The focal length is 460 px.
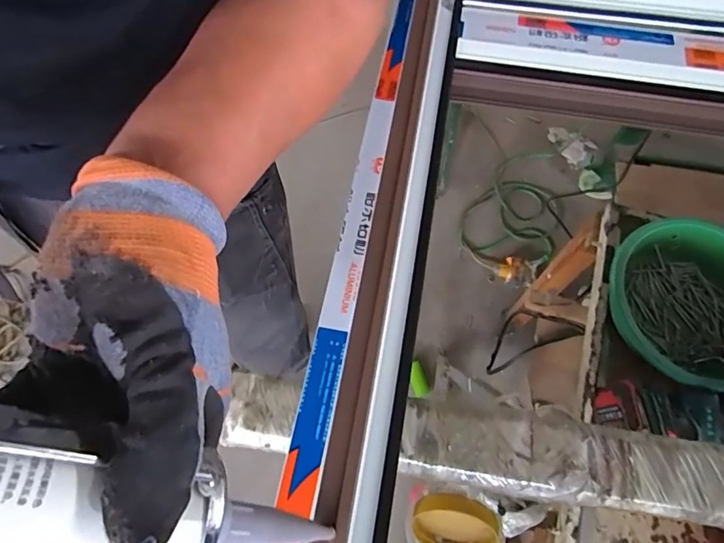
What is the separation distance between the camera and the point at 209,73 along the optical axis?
23.1cm

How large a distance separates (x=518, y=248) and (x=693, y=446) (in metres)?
1.025

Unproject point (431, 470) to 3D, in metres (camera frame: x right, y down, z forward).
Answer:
(0.058, 0.166, 0.381)

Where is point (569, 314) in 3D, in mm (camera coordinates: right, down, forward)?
(452, 93, 989)

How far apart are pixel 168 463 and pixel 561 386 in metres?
0.975

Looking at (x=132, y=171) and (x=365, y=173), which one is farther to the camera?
(x=365, y=173)

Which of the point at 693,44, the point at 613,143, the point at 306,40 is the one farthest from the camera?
the point at 613,143

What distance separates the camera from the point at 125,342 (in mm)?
155

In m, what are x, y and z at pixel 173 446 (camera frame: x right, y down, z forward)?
(-0.059, 0.056, 0.147)

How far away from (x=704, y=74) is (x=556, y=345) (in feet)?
2.136

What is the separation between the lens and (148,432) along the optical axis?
0.481ft

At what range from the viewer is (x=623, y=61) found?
44.9 cm

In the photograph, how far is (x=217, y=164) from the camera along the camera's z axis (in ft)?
0.682

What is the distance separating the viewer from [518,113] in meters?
1.611

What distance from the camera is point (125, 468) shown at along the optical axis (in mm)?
142

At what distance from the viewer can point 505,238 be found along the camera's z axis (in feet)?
4.507

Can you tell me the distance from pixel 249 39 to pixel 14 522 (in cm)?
23.0

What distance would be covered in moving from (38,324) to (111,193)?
0.061m

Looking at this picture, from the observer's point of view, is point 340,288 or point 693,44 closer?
point 340,288

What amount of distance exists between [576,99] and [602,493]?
39.3 centimetres

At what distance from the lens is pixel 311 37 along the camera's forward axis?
0.262 metres

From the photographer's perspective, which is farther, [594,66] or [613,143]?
[613,143]

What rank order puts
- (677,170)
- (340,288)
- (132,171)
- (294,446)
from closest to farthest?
(132,171)
(294,446)
(340,288)
(677,170)
